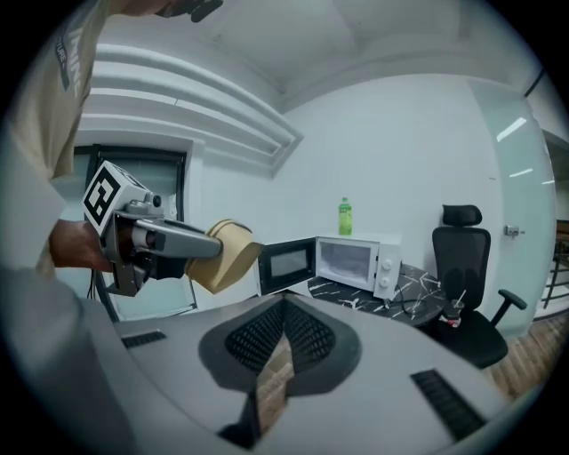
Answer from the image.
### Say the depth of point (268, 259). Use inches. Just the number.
23.3

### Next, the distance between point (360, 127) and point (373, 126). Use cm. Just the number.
12.3

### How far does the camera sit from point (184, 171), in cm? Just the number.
108.3

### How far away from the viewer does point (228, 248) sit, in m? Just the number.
0.163

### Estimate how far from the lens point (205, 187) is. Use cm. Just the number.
114.4

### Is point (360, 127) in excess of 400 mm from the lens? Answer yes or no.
Yes.

